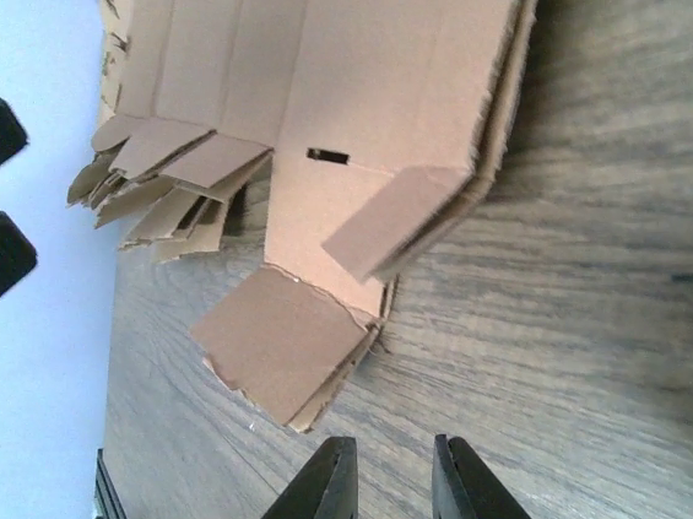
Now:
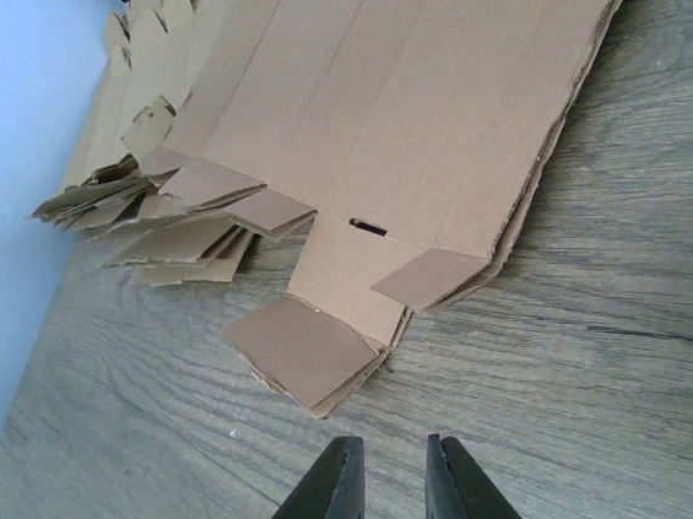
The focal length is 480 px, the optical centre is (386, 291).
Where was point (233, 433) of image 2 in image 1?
[252, 427]
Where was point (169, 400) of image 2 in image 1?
[201, 385]
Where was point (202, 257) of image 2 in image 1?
[180, 228]
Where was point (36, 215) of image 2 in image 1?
[72, 202]
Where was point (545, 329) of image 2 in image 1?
[595, 284]
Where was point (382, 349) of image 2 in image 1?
[371, 323]
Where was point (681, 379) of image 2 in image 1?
out of view
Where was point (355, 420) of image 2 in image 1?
[359, 420]
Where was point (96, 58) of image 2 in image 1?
[92, 17]
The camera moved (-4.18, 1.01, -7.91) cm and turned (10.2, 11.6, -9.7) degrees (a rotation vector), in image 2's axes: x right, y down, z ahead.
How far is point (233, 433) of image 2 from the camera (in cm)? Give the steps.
In image 1: (252, 427)
Lens distortion: small
With the camera's turn undone = (252, 427) rotated by (-10.2, -11.6, 9.7) degrees = (92, 504)
Disparity in x = 92 − 233 = -141 px
Pixels from centre = 92 − 386 = -294 px
Depth = (focal length × move right − pixels from centre × move ahead) / disparity = (480 × (-4.18) − (-294) × (-7.91)) / (-141) = (-2006.4 − 2325.54) / (-141) = -4331.94 / (-141) = 30.7 cm
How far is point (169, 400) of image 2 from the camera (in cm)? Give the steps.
In image 1: (201, 385)
Lens distortion: small
With the camera's turn undone = (201, 385) rotated by (-10.2, -11.6, 9.7) degrees = (41, 446)
Disparity in x = 41 − 169 = -128 px
Pixels from centre = 41 − 386 = -345 px
Depth = (focal length × move right − pixels from centre × move ahead) / disparity = (480 × (-4.18) − (-345) × (-7.91)) / (-128) = (-2006.4 − 2728.95) / (-128) = -4735.35 / (-128) = 37.0 cm
